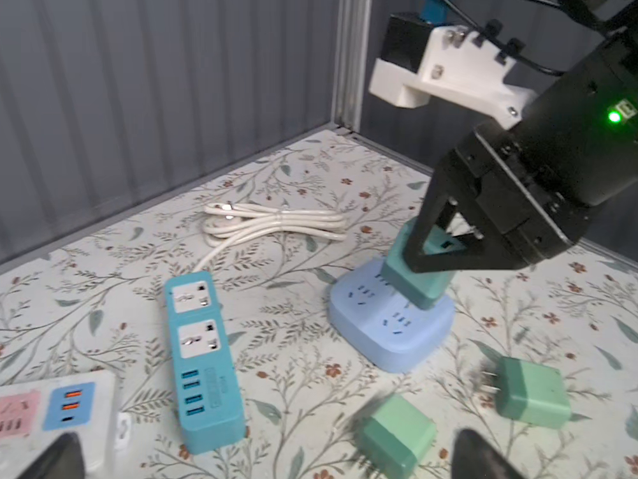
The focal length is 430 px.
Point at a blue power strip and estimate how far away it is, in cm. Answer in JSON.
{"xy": [204, 371], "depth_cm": 35.2}
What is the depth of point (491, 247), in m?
0.229
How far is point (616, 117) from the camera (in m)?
0.182
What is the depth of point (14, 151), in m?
0.494
